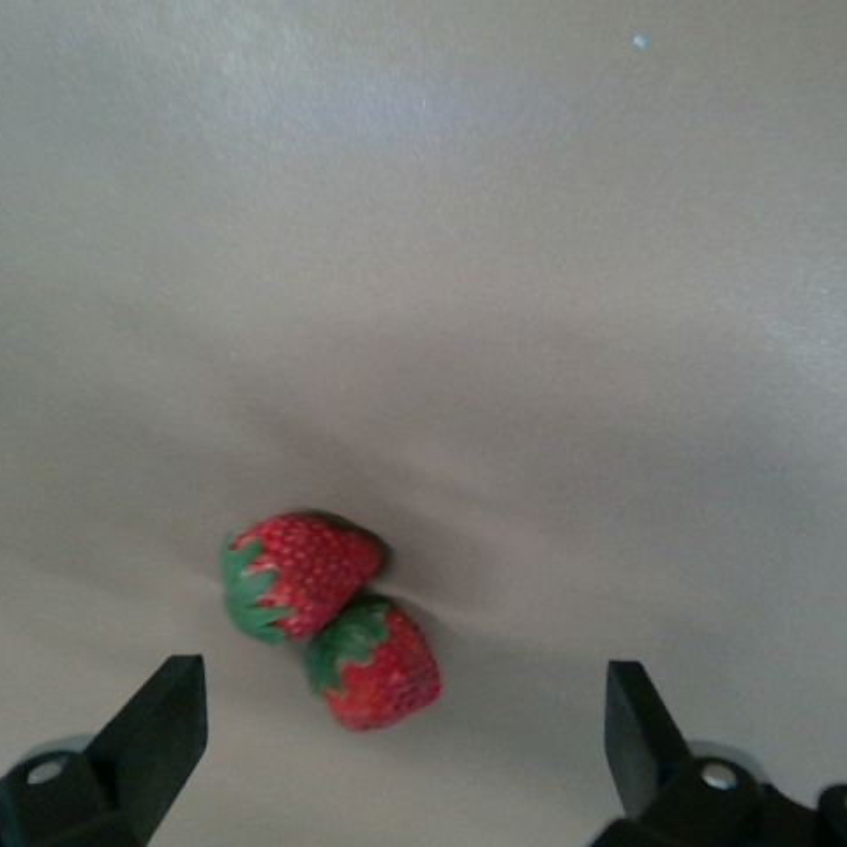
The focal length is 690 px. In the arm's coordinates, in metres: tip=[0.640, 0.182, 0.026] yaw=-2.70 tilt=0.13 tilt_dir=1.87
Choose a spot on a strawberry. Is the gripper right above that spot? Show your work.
Strawberry: pixel (369, 662)
Spot straight below the gripper: (416, 644)
Offset right in the image ≈ -0.011 m
Offset up in the image ≈ -0.002 m
Image right, in the arm's axes = (cos(yaw), sin(yaw)) = (cos(-2.70), sin(-2.70)) = (-0.904, -0.427)
Image up, in the arm's axes = (-sin(yaw), cos(yaw)) = (0.427, -0.904)
Move = offset right × image right + offset up × image up = -0.011 × (-0.904, -0.427) + (-0.002) × (0.427, -0.904) = (0.009, 0.007) m
Target = tip + move = (0.640, 0.182) + (0.009, 0.007) = (0.649, 0.189) m
Distance to move = √(0.009² + 0.007²) = 0.011 m
Lined up (within 0.02 m)? 0.011 < 0.02, so yes
